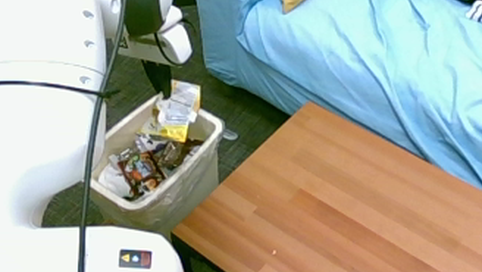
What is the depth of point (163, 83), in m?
1.21
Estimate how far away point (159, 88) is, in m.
1.23
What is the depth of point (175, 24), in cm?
109.9
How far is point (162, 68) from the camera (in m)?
1.19
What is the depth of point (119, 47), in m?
1.22
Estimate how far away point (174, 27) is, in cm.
110.3
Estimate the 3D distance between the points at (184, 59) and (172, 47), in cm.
3.6
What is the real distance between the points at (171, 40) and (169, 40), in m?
0.003
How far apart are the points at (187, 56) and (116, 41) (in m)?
0.19
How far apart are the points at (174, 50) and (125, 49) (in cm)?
15.9
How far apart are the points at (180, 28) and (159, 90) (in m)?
0.17
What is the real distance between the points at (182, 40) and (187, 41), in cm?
1.2
